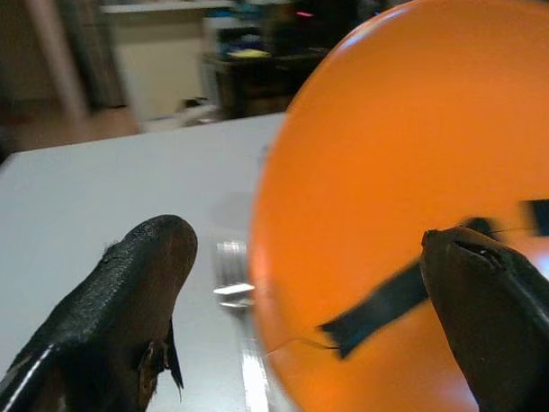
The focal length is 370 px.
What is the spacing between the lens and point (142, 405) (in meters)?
0.069

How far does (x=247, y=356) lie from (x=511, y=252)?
21.1 centimetres

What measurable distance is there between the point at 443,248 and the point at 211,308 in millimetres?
245

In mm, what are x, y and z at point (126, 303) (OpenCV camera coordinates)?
(-26, 17, 64)

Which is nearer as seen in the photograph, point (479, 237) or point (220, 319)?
point (479, 237)

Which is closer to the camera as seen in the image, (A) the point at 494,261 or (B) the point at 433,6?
(A) the point at 494,261

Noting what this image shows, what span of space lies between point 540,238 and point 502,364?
3.79 inches

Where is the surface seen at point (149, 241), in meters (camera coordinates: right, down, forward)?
(-0.027, 0.008, 0.079)

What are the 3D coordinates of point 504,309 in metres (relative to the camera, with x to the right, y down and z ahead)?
(0.043, 0.019, 0.068)

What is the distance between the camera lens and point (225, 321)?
0.943ft

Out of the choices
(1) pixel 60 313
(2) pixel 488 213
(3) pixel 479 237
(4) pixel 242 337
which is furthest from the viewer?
(4) pixel 242 337

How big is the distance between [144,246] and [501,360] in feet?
0.245

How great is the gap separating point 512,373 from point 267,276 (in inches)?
5.39

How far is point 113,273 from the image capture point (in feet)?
0.221

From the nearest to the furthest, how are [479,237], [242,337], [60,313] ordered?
1. [60,313]
2. [479,237]
3. [242,337]

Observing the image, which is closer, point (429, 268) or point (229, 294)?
point (429, 268)

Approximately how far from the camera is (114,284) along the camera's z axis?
0.065 m

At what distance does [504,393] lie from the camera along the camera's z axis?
0.069 meters

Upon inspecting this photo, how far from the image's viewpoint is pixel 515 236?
14.7 centimetres

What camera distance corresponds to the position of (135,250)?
0.245ft

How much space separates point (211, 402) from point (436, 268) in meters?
0.190

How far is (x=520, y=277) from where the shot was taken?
2.67 inches

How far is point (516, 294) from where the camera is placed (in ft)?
0.215
